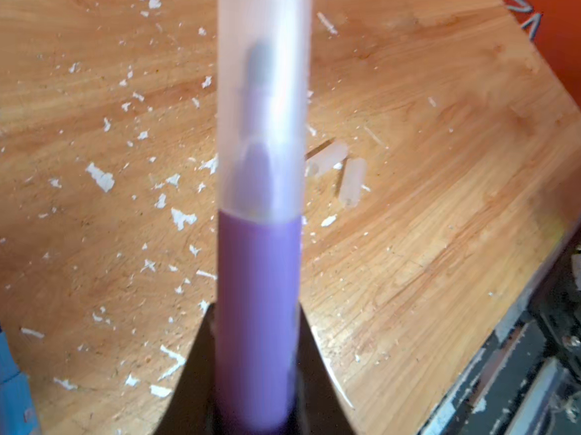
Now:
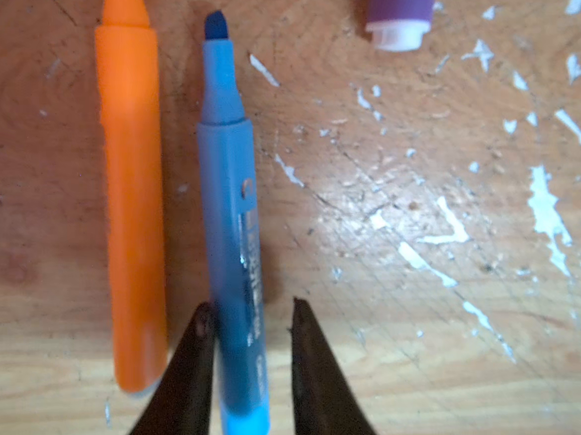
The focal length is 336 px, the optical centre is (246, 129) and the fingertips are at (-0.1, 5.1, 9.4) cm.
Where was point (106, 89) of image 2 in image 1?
out of view
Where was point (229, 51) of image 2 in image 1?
[2, 338]
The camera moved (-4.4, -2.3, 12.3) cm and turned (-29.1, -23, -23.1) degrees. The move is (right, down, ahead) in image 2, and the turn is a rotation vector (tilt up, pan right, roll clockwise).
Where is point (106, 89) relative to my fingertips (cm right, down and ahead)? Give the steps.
Same point in image 1: out of view, so can't triangulate
Depth: about 8.2 cm
Right of the camera = (x - centre x) * depth / focal length = (106 - 246) * 8.2 / 336 = -3.4 cm
Down from the camera = (y - centre y) * depth / focal length = (89 - 129) * 8.2 / 336 = -1.0 cm
Offset = (right, down, depth) - fingertips = (-3.4, -1.0, 8.2) - (-0.1, 5.1, 9.4) = (-3.3, -6.1, -1.2) cm
Between the fingers? no
